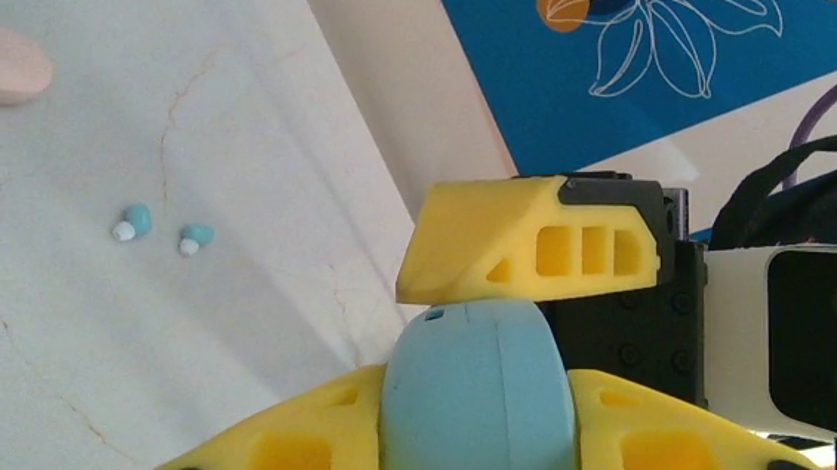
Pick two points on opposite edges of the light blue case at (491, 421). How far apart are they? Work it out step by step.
True span ≈ 2.6 cm
Edges: (381, 421), (575, 421)
Span in pixels = 575 − 381 = 194 px
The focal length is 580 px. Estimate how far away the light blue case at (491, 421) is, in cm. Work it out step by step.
Distance from the camera = focal length × true span / span in pixels = 580 × 2.6 / 194 = 7.8 cm
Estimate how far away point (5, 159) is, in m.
0.33
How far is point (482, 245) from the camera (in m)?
0.11
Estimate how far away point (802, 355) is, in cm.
14.0
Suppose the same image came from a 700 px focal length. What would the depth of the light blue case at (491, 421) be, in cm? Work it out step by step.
Distance from the camera = focal length × true span / span in pixels = 700 × 2.6 / 194 = 9.4 cm
